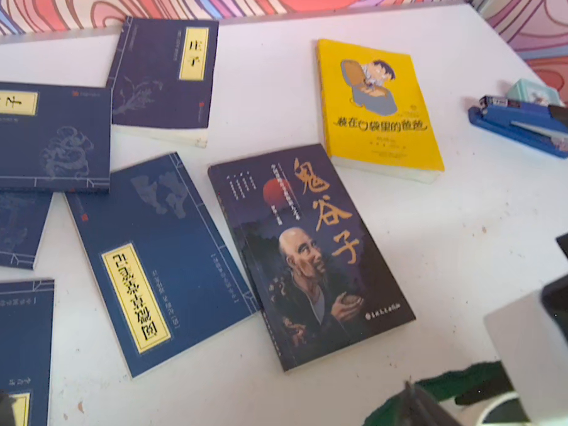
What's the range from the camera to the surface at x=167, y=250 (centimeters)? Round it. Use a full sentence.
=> Measured from the camera, the surface at x=167, y=250 is 41 cm away.
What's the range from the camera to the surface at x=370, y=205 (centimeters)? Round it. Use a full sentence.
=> Measured from the camera, the surface at x=370, y=205 is 53 cm away.
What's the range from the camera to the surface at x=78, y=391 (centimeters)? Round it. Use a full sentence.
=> Measured from the camera, the surface at x=78, y=391 is 33 cm away.
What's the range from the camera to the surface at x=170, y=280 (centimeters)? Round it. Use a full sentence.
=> Measured from the camera, the surface at x=170, y=280 is 40 cm away.
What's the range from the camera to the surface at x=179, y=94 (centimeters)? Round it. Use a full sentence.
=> Measured from the camera, the surface at x=179, y=94 is 48 cm away.
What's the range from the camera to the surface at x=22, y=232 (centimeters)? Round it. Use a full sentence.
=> Measured from the camera, the surface at x=22, y=232 is 36 cm away.
